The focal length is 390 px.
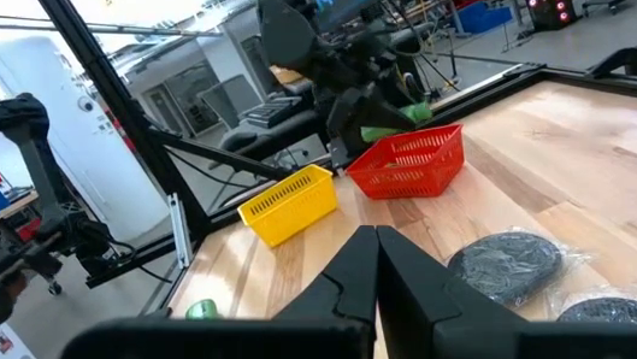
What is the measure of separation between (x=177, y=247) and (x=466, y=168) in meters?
0.508

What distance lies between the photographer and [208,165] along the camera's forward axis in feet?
2.662

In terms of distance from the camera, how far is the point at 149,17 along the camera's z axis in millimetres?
4023

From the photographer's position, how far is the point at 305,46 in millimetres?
459

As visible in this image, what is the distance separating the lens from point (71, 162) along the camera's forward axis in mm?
3322

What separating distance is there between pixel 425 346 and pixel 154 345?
0.139 feet

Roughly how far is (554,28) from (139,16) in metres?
4.082

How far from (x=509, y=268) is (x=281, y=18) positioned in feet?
1.205

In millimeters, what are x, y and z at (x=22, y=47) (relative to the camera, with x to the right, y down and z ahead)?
(-2303, -1028, 3112)

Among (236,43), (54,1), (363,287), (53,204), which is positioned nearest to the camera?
(363,287)

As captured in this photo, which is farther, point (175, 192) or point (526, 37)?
point (526, 37)

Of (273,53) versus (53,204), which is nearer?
(273,53)

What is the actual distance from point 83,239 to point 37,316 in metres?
2.859

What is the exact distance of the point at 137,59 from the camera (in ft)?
13.391

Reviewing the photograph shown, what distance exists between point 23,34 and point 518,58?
407.2 centimetres

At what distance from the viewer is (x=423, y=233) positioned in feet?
1.496

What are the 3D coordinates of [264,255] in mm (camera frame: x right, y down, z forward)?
(-82, 117, 602)

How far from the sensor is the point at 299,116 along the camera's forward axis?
1118 mm

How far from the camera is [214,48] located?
429.3 centimetres

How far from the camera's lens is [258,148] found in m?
1.096

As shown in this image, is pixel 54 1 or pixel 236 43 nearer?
pixel 54 1

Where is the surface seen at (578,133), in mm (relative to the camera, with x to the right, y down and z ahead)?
(338, -60, 486)

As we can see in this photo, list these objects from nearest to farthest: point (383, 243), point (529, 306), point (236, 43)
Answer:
point (383, 243)
point (529, 306)
point (236, 43)
